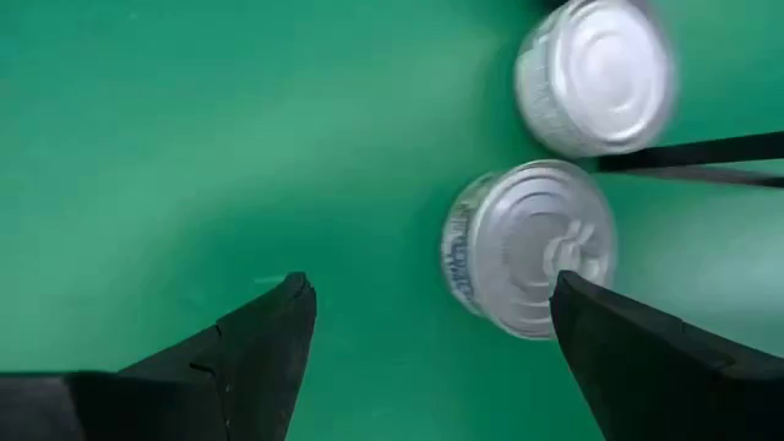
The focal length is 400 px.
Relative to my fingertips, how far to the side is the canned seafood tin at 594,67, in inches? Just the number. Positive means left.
-3.6
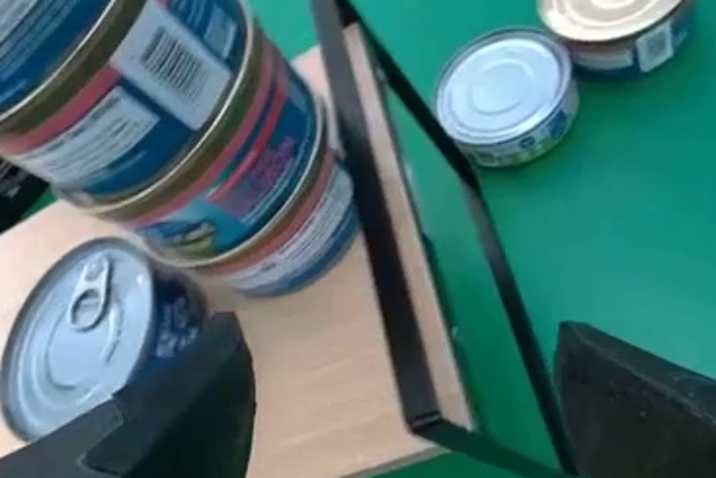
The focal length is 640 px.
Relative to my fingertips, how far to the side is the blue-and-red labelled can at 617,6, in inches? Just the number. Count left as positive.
-5.6
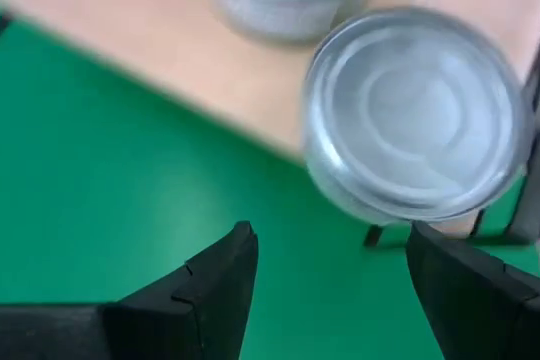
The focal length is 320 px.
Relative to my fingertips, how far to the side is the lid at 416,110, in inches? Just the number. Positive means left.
-1.4
